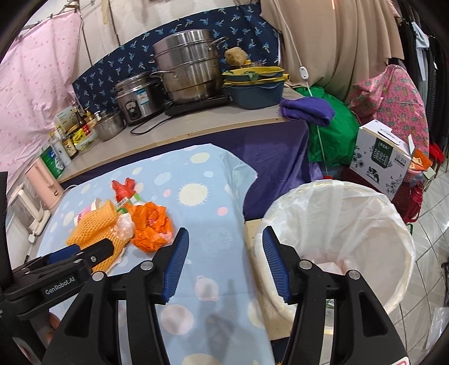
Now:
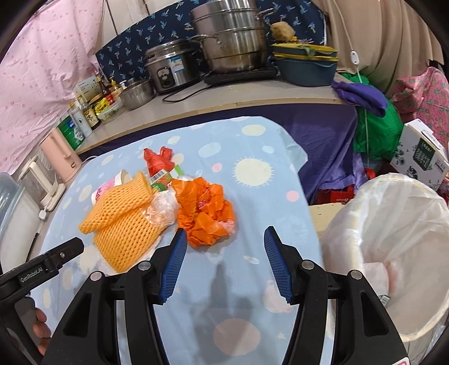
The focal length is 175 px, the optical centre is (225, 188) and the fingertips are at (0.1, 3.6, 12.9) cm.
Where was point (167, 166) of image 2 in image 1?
[129, 194]
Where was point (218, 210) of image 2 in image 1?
[162, 225]
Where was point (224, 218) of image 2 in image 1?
[165, 231]
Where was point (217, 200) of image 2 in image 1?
[161, 218]
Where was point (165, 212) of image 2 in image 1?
[126, 229]
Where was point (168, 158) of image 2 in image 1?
[131, 187]
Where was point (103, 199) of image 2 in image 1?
[82, 221]
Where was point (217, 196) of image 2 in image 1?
[161, 215]
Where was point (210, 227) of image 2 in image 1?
[152, 236]
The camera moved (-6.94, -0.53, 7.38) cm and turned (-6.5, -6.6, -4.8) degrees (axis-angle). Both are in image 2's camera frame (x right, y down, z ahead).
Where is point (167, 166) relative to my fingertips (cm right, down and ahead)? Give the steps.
Match in image 1: (129, 194)
Lens distortion: too large to triangulate
Estimated depth ≈ 30.8 cm
Right of the camera ≈ -10.8 cm
Down from the camera ≈ -4.2 cm
Offset = (right, down, depth) - fingertips = (-10.8, -4.2, 30.8) - (0.1, 3.6, 12.9) = (-10.9, -7.8, 17.9) cm
Between the fingers? no
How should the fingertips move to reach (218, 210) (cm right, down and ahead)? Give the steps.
Match in image 1: (162, 225)
Lens distortion: too large to triangulate
Estimated depth ≈ 21.4 cm
Right of the camera = (x - centre x) × depth / focal length = (218 - 225) × 21.4 / 175 = -0.9 cm
Down from the camera = (y - centre y) × depth / focal length = (210 - 188) × 21.4 / 175 = 2.7 cm
Offset = (right, down, depth) - fingertips = (-0.9, 2.7, 21.4) - (0.1, 3.6, 12.9) = (-1.0, -0.9, 8.5) cm
Between the fingers? no
